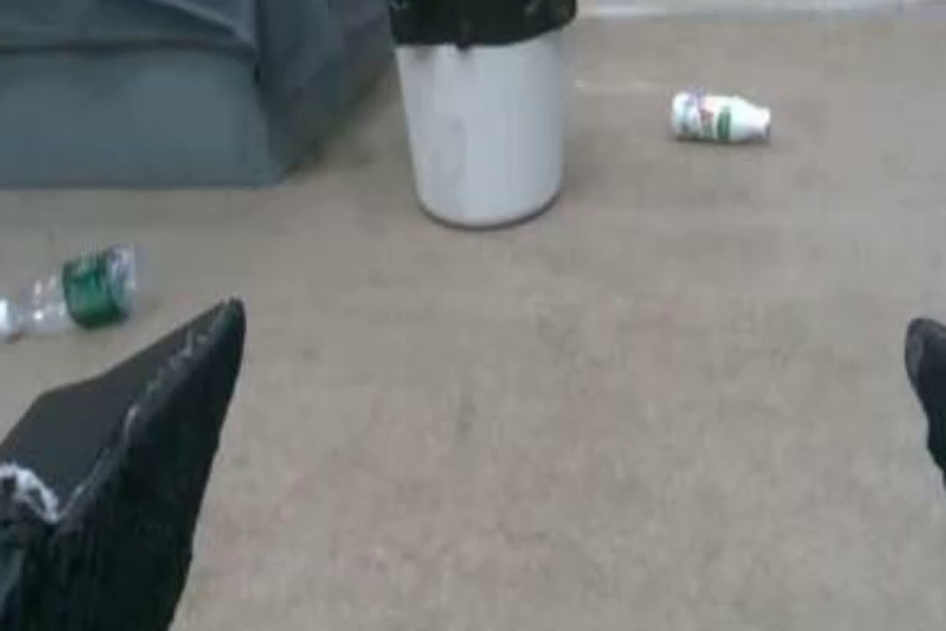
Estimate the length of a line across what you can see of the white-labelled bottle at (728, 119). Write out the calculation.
Physical size ≈ 14.2 cm
Edges: (669, 114), (770, 123)
Apparent size = √((770 - 669)² + (123 - 114)²) = 101 px
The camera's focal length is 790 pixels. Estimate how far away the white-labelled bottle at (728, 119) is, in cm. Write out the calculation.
Distance from the camera = focal length · physical size / apparent size = 790 · 14.2 / 101 = 111.1 cm
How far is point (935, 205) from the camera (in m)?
0.967
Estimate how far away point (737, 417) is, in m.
0.710
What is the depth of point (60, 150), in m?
1.229
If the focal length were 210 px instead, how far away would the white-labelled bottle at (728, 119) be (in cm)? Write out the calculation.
Distance from the camera = focal length · physical size / apparent size = 210 · 14.2 / 101 = 29.5 cm
